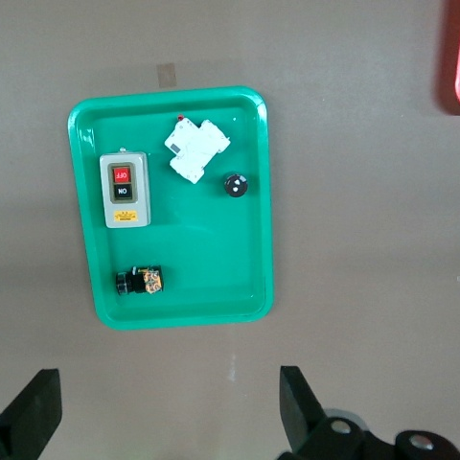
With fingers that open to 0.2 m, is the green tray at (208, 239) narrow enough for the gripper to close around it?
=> nope
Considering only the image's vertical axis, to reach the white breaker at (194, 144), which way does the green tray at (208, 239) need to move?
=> up
